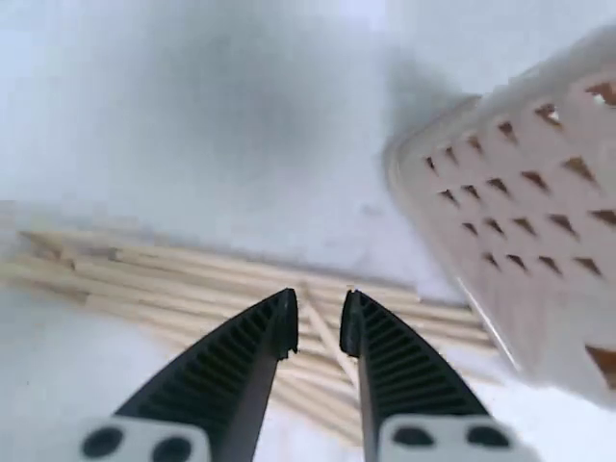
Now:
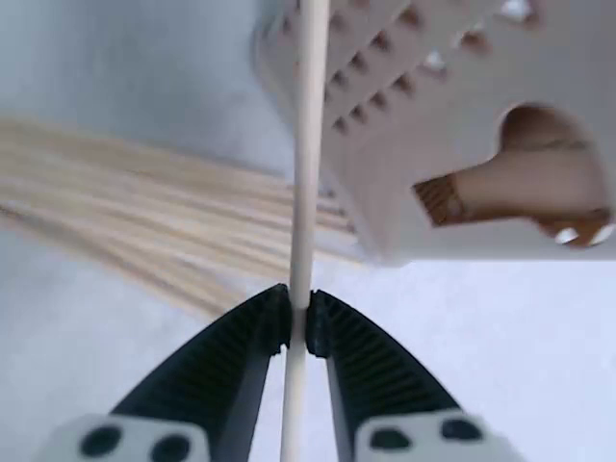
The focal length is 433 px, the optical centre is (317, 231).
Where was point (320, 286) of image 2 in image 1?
hidden
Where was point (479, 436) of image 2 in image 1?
on the gripper
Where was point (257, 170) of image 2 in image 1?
[388, 285]
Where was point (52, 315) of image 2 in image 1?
hidden
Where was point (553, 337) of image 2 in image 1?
out of view
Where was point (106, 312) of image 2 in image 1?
hidden
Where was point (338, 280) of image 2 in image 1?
hidden
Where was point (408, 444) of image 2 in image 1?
on the gripper
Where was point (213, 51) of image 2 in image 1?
[346, 164]
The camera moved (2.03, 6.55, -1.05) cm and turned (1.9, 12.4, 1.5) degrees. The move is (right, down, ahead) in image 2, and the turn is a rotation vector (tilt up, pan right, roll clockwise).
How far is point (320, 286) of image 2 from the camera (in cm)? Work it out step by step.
In image 1: hidden, so can't triangulate
Estimated depth ≈ 23.8 cm
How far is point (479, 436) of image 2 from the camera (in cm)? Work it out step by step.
In image 1: it moves with the camera, so can't triangulate
Estimated depth ≈ 7.6 cm
